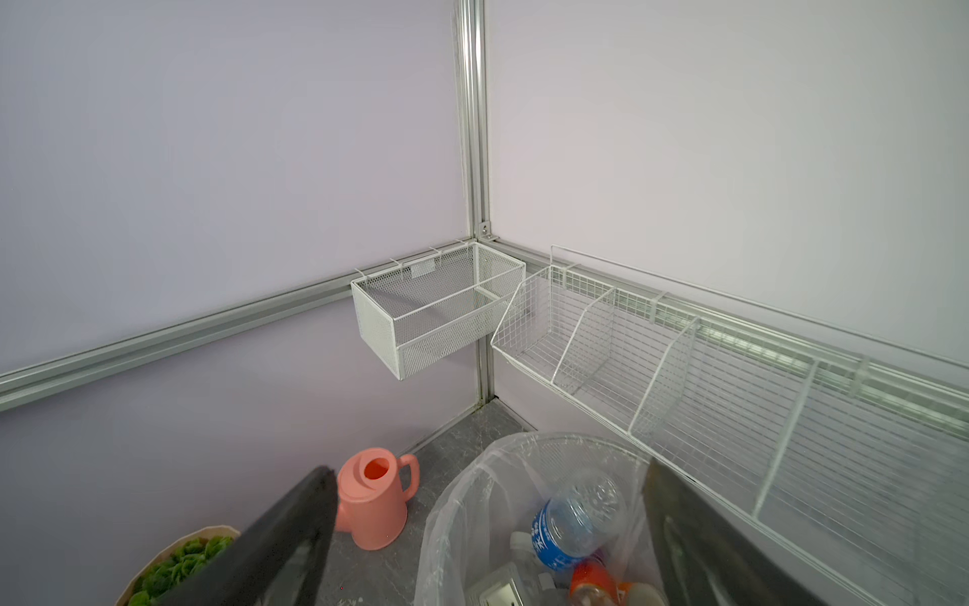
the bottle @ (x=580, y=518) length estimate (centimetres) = 12.3
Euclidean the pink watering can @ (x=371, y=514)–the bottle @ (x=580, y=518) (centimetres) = 33.1
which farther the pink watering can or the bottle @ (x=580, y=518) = pink watering can
